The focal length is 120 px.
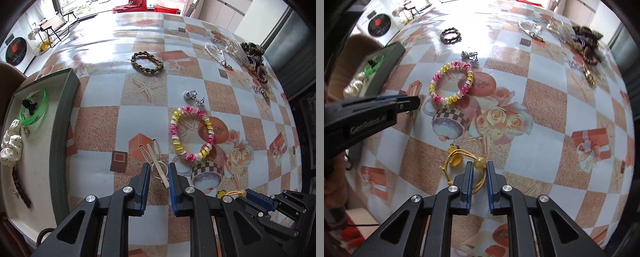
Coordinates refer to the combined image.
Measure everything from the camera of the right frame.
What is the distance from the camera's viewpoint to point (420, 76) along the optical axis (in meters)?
0.175

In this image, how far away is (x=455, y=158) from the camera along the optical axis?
13.2 cm

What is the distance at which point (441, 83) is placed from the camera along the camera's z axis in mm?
163

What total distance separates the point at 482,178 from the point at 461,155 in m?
0.033

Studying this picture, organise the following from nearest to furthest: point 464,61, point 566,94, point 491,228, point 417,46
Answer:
1. point 491,228
2. point 566,94
3. point 464,61
4. point 417,46

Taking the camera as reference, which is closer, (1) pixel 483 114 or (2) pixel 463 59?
(1) pixel 483 114

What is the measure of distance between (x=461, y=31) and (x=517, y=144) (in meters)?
0.258

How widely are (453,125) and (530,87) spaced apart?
4.48 inches

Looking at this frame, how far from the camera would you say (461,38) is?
0.607 feet

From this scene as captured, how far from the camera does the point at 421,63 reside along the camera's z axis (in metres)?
0.183

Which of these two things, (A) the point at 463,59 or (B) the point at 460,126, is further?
(A) the point at 463,59

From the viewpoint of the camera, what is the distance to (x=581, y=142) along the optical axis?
4.81 inches

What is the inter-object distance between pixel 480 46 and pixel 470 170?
20.0cm

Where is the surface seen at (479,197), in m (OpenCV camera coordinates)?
(0.001, 0.072, 0.126)

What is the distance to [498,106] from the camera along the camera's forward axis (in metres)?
0.146

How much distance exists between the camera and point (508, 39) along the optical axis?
0.562ft

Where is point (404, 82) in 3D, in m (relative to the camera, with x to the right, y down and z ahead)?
(-0.137, -0.096, 0.178)

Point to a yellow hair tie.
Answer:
(456, 160)
